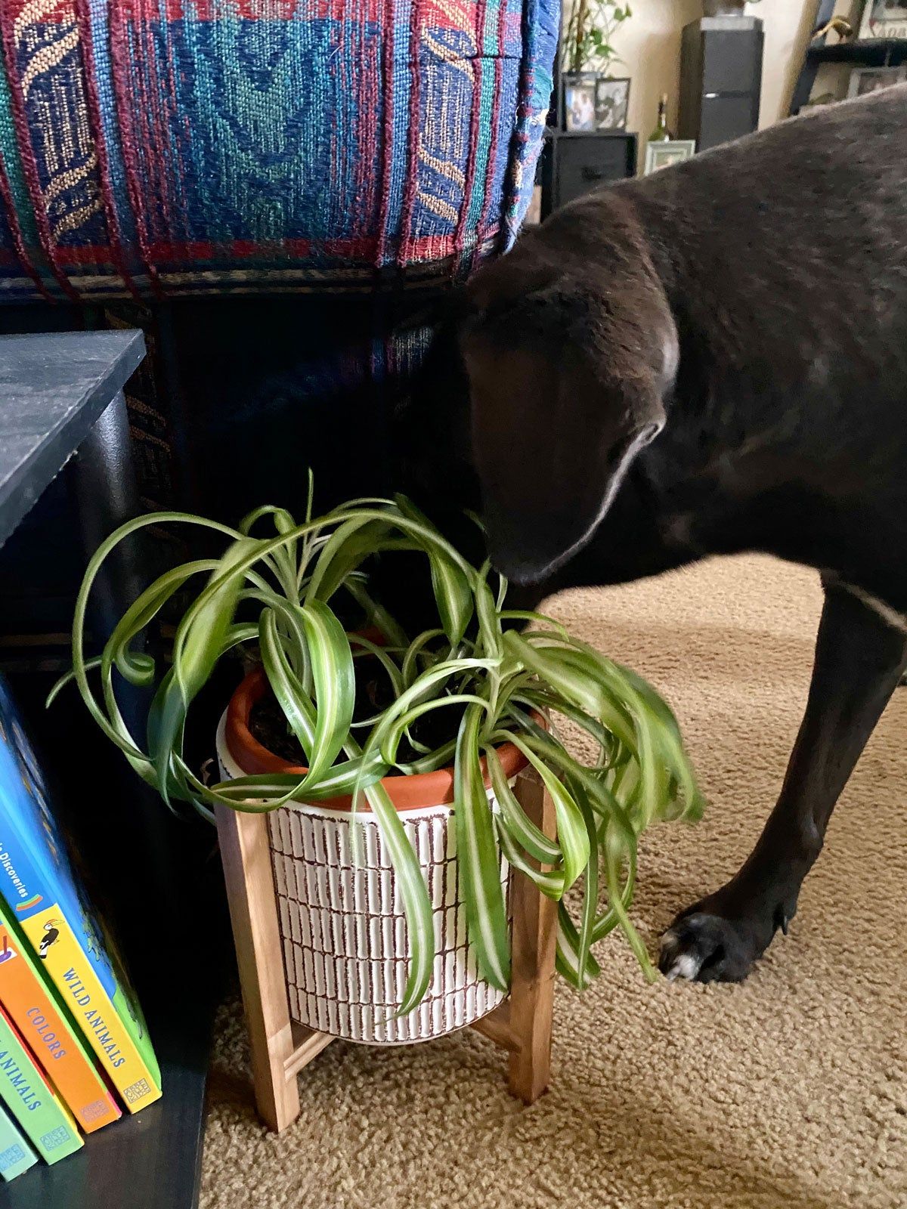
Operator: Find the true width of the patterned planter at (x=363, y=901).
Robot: My estimate is 141 millimeters.
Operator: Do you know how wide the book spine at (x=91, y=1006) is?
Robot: roughly 19 millimeters
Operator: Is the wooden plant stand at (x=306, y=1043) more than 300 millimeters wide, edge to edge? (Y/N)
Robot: N
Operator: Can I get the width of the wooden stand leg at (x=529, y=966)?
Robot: It measures about 21 millimeters.
